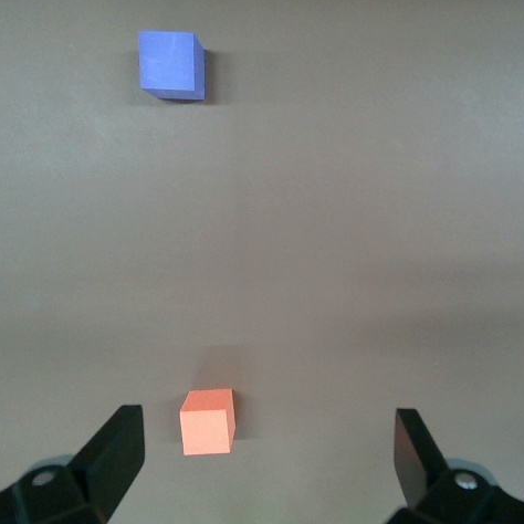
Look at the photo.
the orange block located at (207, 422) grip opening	2.9 in
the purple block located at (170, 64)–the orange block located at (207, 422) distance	17.1 in
